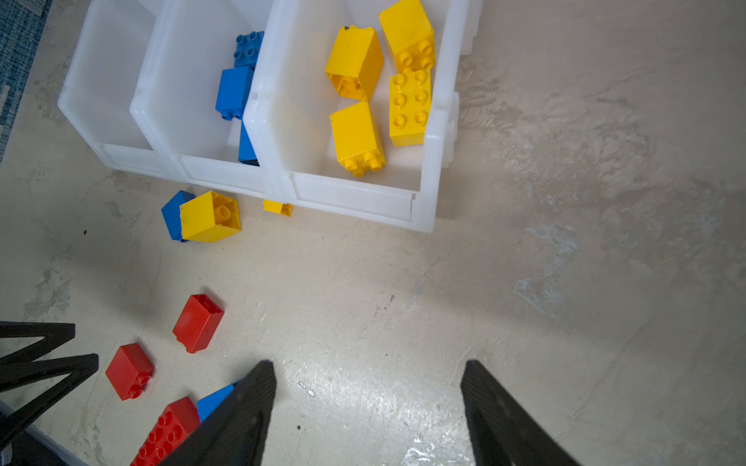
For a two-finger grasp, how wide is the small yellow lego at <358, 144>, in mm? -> About 35 millimeters.
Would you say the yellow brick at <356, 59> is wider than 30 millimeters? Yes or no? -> Yes.
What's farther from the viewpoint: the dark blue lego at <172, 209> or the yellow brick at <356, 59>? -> The dark blue lego.
